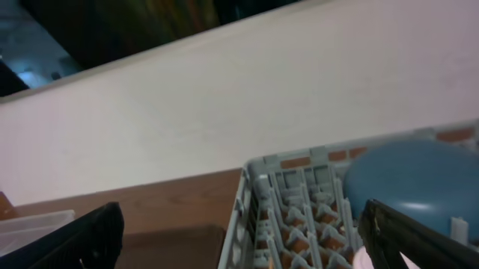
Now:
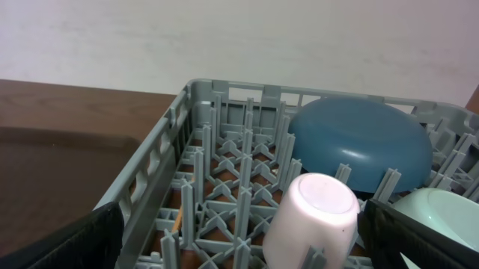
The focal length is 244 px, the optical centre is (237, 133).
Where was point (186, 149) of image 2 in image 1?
[258, 225]
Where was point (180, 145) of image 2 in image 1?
[252, 224]
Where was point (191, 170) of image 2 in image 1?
[267, 249]
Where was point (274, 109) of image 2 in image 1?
[325, 166]
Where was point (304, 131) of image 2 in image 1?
[357, 191]
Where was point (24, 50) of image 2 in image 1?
[118, 166]
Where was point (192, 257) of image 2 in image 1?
out of view
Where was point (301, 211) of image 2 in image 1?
out of view
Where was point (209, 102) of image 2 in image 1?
[265, 176]
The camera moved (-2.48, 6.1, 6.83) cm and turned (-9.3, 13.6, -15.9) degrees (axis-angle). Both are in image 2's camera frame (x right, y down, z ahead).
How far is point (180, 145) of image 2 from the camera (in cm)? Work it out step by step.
Same point in image 1: (252, 224)
Lens distortion: small
Corrected for the turn = (252, 224) rotated by (9.3, -13.6, 15.9) degrees = (175, 176)
Disparity in y = 176 − 145 = 31 px
Pixels from centre = 176 − 133 = 43 px
Depth = (focal length × move down − pixels from centre × move ahead) / disparity = (244 × 6.1 − 43 × 6.83) / 31 = (1488.4 − 293.69) / 31 = 1194.71 / 31 = 38.5 cm
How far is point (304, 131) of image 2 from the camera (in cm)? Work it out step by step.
Same point in image 1: (357, 191)
Lens distortion: small
Corrected for the turn = (357, 191) rotated by (9.3, -13.6, 15.9) degrees = (277, 168)
Disparity in y = 168 − 131 = 37 px
Pixels from centre = 168 − 133 = 35 px
Depth = (focal length × move down − pixels from centre × move ahead) / disparity = (244 × 6.1 − 35 × 6.83) / 37 = (1488.4 − 239.05) / 37 = 1249.35 / 37 = 33.8 cm
